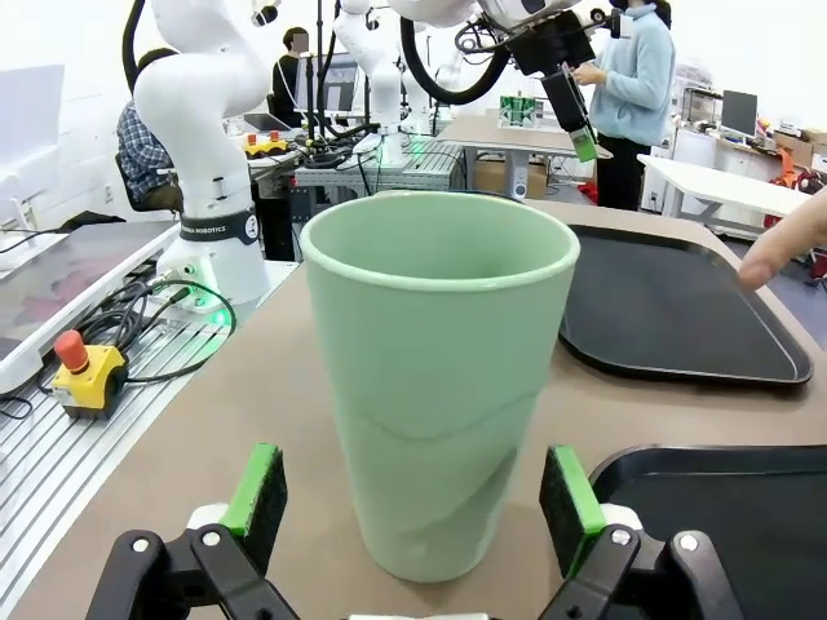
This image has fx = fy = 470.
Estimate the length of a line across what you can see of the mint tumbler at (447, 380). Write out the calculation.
Real span ~ 6.9 cm
Opposite edges: (334, 402), (549, 361)
Span in the image = sqrt((549 - 334)**2 + (402 - 361)**2) = 219 px
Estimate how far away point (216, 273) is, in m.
0.664
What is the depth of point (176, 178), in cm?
199.0
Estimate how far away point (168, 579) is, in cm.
7.8
